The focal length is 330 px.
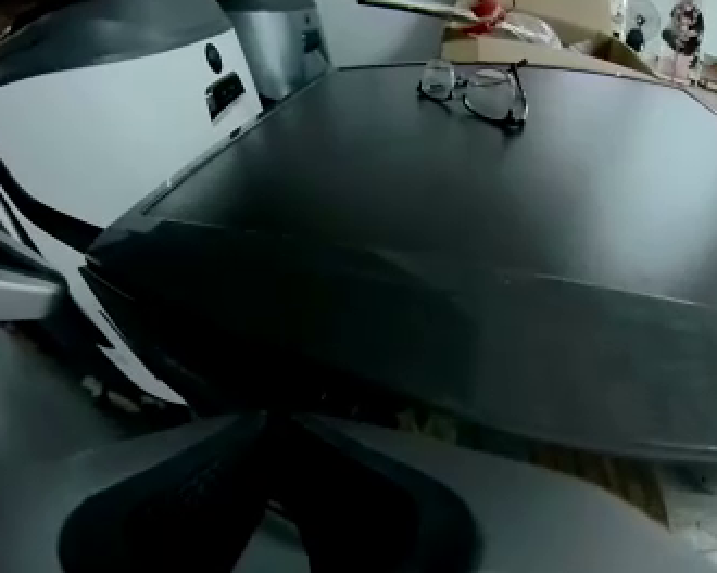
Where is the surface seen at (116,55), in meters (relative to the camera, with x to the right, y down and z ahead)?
(-0.281, -0.282, 0.265)

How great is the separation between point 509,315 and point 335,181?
0.142 metres

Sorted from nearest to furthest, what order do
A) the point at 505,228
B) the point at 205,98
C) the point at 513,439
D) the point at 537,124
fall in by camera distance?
the point at 513,439 < the point at 505,228 < the point at 537,124 < the point at 205,98

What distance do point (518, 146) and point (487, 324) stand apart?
0.175m

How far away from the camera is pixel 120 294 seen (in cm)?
15.5

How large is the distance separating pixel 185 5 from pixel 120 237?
44.3cm

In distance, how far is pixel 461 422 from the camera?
119 millimetres

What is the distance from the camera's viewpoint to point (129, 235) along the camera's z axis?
0.189 metres

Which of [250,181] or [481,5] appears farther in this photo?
[481,5]

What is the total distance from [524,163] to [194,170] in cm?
26.7

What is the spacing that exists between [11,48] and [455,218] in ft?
1.831

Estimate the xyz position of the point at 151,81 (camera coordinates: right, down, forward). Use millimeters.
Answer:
(-261, -270, 318)

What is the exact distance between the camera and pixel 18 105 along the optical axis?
23.2 cm

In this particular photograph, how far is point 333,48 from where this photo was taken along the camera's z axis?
1.214 meters

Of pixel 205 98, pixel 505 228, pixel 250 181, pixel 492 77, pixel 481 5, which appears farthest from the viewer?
pixel 481 5

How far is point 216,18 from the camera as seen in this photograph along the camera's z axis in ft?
1.415

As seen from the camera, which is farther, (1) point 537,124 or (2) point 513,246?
(1) point 537,124

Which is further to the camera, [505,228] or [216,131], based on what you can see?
[216,131]

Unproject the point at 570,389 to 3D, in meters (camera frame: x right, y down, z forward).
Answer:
(0.072, 0.035, 0.106)

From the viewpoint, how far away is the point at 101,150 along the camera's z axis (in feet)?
1.030

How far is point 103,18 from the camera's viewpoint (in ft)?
0.799

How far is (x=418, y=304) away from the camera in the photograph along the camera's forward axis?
137 mm

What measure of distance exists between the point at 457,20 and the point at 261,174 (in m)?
0.779
